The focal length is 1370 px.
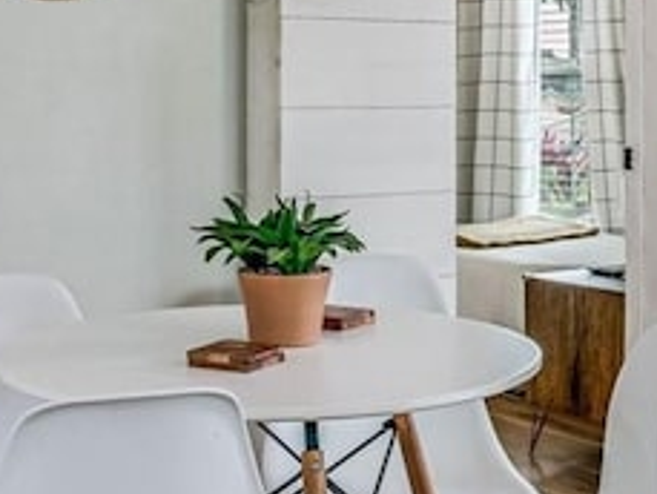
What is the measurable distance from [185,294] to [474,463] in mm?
739

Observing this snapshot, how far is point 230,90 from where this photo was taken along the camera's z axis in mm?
2907

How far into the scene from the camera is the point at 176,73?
283 cm

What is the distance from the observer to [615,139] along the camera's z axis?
5726mm

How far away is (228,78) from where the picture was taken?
290 centimetres

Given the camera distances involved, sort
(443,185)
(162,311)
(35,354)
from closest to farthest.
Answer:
(35,354) < (162,311) < (443,185)

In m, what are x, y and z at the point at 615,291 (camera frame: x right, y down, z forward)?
(0.92, 0.14, 4.41)

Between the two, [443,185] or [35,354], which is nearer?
[35,354]

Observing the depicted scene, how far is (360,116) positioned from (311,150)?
0.15 metres

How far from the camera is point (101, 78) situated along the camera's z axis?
274cm

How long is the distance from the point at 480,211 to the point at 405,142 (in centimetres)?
339

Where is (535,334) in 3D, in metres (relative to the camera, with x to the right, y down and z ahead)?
(0.72, 0.30, 4.77)

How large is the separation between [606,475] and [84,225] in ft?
4.09

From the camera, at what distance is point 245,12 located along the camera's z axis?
9.51ft

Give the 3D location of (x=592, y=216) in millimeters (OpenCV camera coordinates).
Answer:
(1149, -133, 5937)

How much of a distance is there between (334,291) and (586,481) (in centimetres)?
177

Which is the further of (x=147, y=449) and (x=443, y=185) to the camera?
(x=443, y=185)

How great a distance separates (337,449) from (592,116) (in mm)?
3562

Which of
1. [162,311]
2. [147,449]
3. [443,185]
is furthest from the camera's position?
[443,185]

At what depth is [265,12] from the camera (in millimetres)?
2851

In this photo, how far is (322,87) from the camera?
290 cm

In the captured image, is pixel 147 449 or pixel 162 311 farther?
pixel 162 311

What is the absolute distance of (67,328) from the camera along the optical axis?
2.31 m
